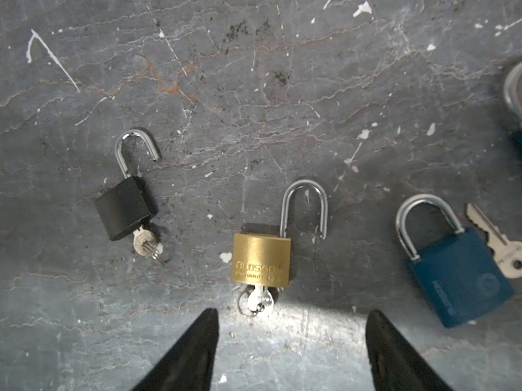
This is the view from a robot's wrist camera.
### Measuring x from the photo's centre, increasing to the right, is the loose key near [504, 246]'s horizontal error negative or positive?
positive

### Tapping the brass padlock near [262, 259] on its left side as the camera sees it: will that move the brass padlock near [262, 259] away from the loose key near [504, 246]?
no

